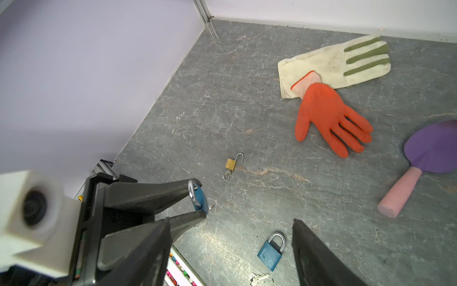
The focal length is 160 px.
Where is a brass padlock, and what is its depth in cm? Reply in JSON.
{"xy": [230, 164], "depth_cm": 42.3}
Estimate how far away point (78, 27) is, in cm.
44.1
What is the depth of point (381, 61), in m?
0.370
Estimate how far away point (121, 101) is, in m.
0.583
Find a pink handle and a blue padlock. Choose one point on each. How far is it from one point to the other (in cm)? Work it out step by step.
Pink handle: pixel (391, 205), depth ≈ 26.7 cm
Blue padlock: pixel (269, 255), depth ≈ 32.2 cm
Difference in the image plane ≈ 22.4 cm
Depth difference = 32.2 - 26.7 = 5.5 cm
Total distance = √(difference in the image plane² + depth difference²) = √(22.4² + 5.5²) = 23.1 cm
